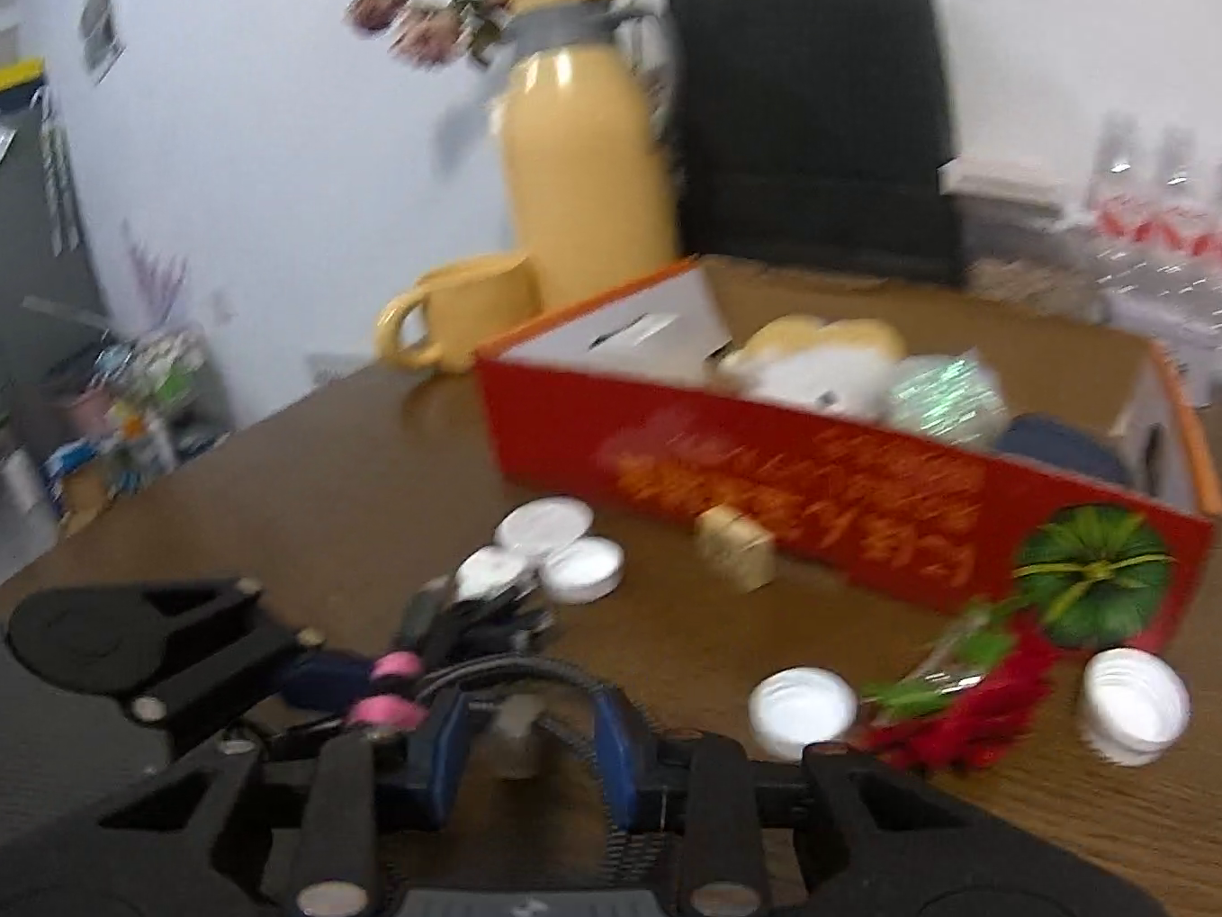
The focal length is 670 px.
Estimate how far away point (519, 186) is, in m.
0.500
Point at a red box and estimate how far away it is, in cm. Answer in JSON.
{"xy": [802, 480], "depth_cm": 23.0}
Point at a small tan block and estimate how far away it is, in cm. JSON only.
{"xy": [739, 543], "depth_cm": 24.2}
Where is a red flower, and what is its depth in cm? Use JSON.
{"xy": [973, 707], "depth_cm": 14.4}
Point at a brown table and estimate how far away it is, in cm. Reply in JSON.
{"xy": [352, 480], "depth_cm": 39.4}
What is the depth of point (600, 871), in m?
0.164
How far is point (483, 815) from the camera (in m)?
0.187
